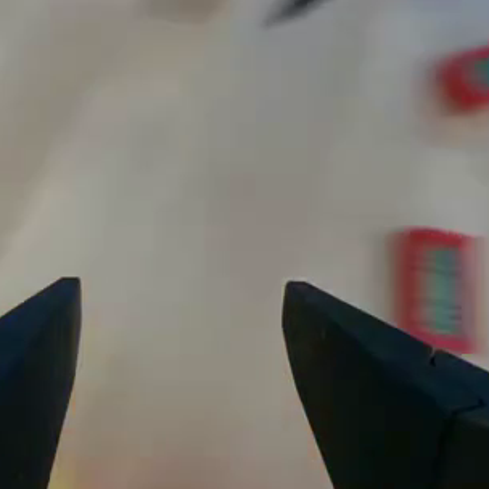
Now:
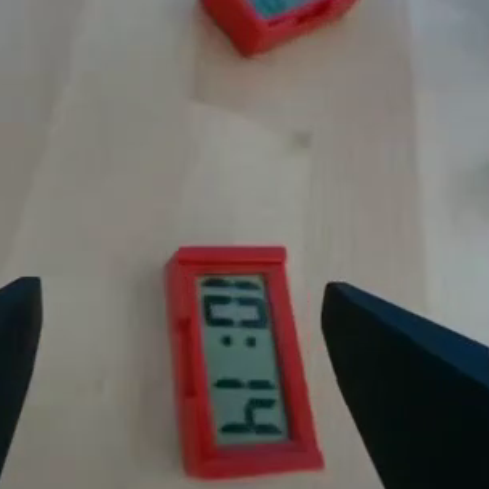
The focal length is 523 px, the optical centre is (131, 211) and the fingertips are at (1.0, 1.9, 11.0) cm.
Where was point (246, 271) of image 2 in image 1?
[444, 246]
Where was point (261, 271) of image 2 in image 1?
[453, 247]
